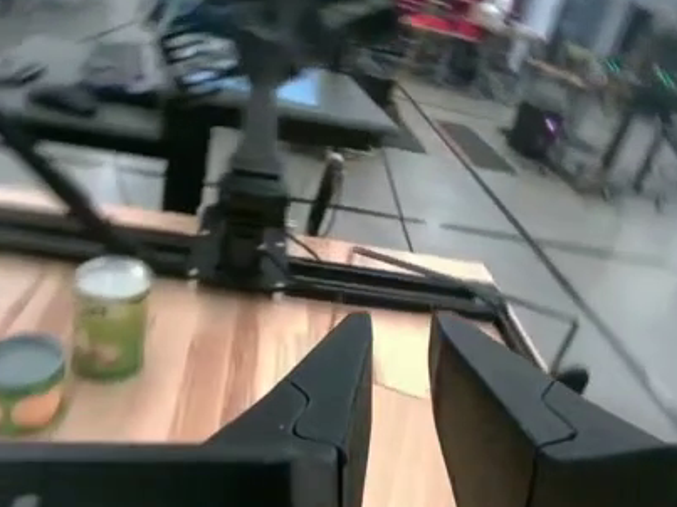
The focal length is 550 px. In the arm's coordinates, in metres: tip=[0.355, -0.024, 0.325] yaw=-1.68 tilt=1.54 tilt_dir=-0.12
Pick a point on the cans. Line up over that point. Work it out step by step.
Cans: at (111, 316)
Going straight down, the gripper lands: below the picture
Error right in the picture ≈ -0.170 m
Error up in the picture ≈ 0.321 m
Picture right, in the arm's axes = (cos(yaw), sin(yaw)) = (cos(-1.68), sin(-1.68)) = (-0.109, -0.994)
Picture up, in the arm's axes = (-sin(yaw), cos(yaw)) = (0.994, -0.109)
Move = error right * picture right + error up * picture up = -0.170 * (-0.109, -0.994) + 0.321 * (0.994, -0.109) = (0.338, 0.134) m
Target = tip + move = (0.355, -0.024) + (0.338, 0.134) = (0.693, 0.110) m
Distance to move = sqrt(0.338^2 + 0.134^2) = 0.364 m
Lined up before moving (within 0.02 m)? 0.364 >= 0.02, so no
